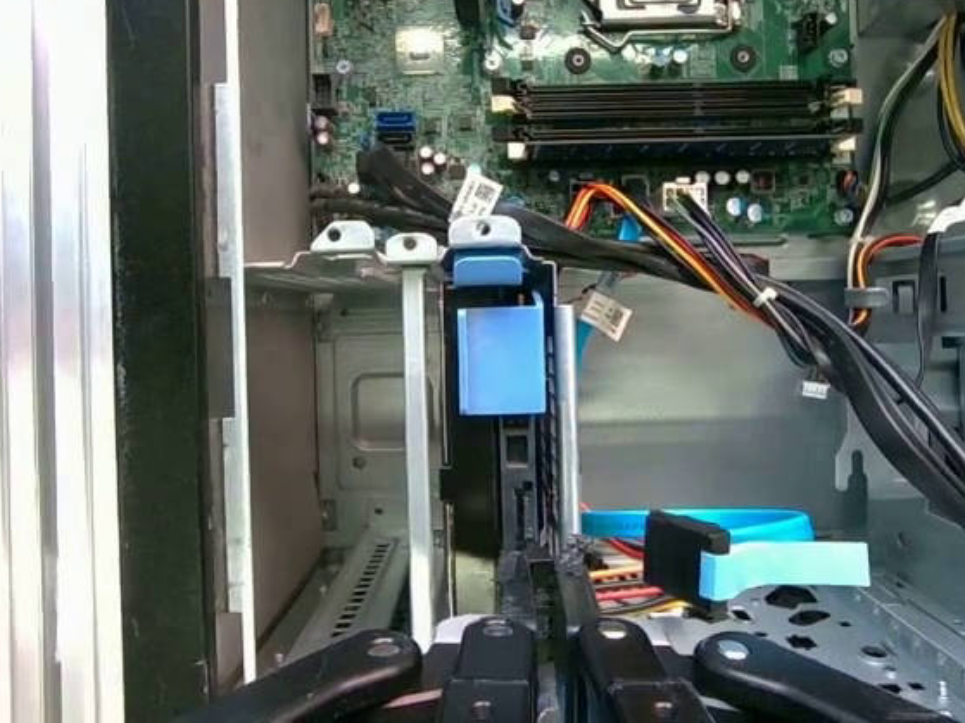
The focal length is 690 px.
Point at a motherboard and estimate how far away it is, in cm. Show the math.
Pixel: (649, 45)
Opposite edges: (311, 67), (851, 67)
Span in the image = 851 - 311 = 540 px
True span ≈ 24.5 cm
Distance from the camera = focal length * true span / span in the image = 690 * 24.5 / 540 = 31.3 cm
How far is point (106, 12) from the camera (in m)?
0.148
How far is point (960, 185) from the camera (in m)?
0.314
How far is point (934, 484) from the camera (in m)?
0.199
